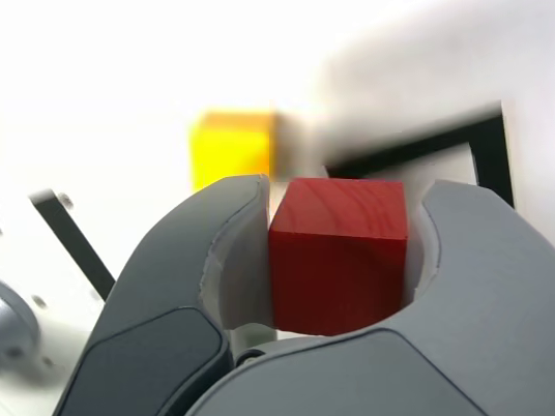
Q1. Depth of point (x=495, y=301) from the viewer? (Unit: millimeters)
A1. 67 millimeters

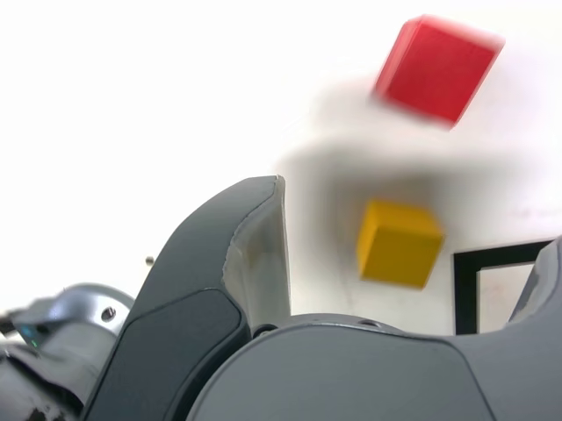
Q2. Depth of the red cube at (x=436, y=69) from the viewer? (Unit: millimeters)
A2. 159 millimeters

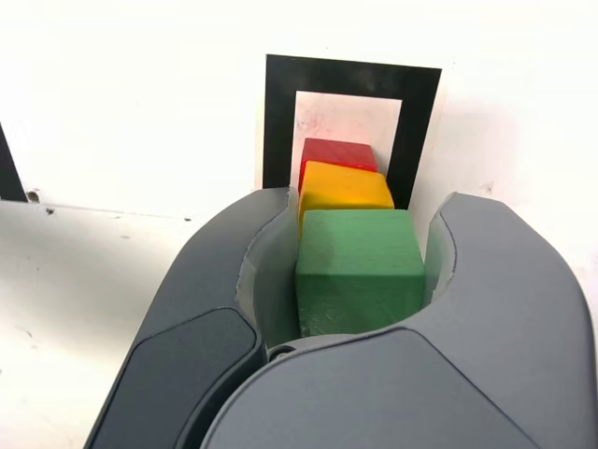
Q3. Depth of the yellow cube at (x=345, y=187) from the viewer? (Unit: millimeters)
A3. 169 millimeters

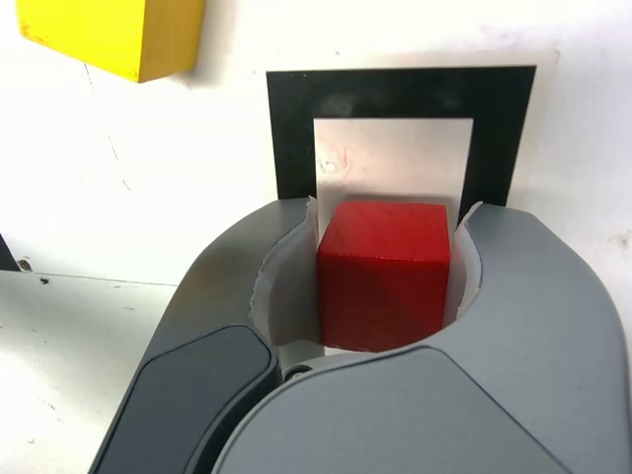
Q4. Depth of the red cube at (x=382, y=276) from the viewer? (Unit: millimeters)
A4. 121 millimeters

